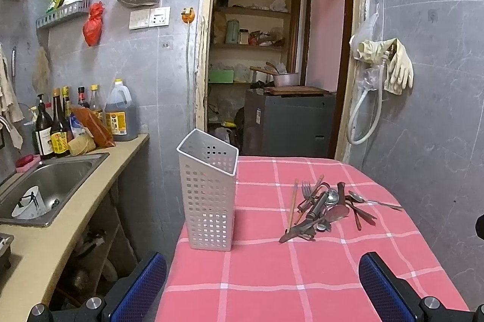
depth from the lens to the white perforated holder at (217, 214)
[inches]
12.9 inches.
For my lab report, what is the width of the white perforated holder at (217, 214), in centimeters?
7.4 centimeters.
